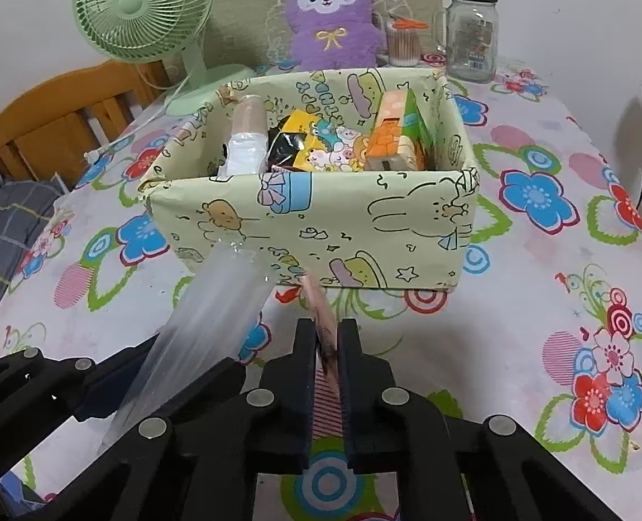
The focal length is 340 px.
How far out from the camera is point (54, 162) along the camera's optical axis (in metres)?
0.78

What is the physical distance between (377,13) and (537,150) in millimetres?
377

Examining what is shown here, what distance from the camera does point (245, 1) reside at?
47.9cm

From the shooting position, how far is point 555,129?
12.80 inches

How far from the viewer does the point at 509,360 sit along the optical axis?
18.3 centimetres

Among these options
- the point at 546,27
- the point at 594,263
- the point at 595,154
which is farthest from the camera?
the point at 546,27

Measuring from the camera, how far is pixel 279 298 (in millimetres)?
239

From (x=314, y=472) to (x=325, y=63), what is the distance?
483mm

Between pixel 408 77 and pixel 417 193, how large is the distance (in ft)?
0.49

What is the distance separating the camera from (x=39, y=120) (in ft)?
2.16

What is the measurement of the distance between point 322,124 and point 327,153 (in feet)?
0.08

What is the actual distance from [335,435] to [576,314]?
7.06 inches

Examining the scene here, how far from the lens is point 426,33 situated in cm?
47.2

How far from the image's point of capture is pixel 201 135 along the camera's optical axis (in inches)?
9.53

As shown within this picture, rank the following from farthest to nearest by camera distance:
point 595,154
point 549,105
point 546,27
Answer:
1. point 546,27
2. point 549,105
3. point 595,154

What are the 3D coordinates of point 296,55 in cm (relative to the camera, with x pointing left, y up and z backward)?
(3.7, 30.5, -44.7)

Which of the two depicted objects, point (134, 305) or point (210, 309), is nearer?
point (210, 309)

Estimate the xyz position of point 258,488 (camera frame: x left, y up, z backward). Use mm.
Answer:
(35, -129, -160)

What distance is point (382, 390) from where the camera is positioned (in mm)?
86

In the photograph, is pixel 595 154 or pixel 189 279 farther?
pixel 595 154

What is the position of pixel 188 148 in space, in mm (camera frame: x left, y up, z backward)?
(97, 80, -228)

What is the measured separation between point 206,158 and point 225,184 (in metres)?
0.10

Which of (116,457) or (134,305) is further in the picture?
(134,305)
